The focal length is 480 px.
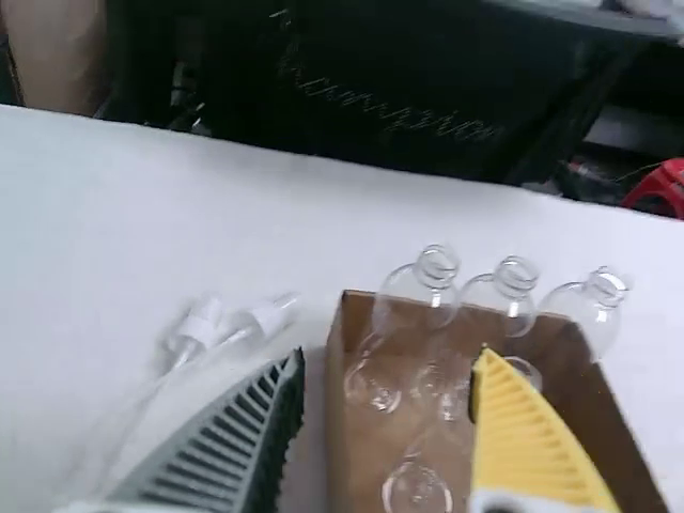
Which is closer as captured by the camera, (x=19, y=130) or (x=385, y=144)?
(x=19, y=130)

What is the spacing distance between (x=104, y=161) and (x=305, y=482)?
0.294 m

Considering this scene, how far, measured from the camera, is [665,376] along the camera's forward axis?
0.352m

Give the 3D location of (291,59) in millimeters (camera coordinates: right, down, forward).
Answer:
(-56, -210, 513)

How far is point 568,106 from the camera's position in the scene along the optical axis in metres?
0.545

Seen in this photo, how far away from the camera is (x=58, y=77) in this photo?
3.402 feet

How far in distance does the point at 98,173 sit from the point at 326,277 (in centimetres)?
19.7

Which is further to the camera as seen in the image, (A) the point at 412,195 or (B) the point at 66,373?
(A) the point at 412,195

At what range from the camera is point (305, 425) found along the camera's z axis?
0.878 ft

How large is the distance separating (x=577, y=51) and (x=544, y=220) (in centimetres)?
18.0

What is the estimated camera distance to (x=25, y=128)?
39.5cm

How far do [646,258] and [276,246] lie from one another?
0.354 m

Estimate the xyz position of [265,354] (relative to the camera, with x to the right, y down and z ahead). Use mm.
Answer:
(-48, 59, 294)

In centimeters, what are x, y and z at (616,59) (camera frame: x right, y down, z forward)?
(28.3, -20.6, 50.3)

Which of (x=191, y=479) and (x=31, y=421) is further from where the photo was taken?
(x=31, y=421)

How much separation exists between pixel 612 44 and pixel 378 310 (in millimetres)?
410

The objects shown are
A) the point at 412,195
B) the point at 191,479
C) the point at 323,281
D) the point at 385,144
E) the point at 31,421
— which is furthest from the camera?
the point at 385,144

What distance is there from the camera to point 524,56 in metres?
0.497

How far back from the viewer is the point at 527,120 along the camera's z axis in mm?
557

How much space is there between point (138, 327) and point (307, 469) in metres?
0.129

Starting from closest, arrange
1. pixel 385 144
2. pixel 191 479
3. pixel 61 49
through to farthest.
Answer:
pixel 191 479
pixel 385 144
pixel 61 49

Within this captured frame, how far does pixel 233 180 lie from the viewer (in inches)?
16.07

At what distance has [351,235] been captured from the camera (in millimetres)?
391
